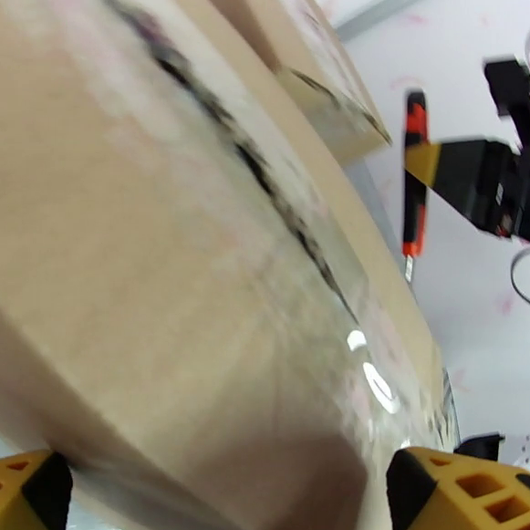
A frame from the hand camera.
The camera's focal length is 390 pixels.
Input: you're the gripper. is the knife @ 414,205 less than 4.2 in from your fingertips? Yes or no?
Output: no
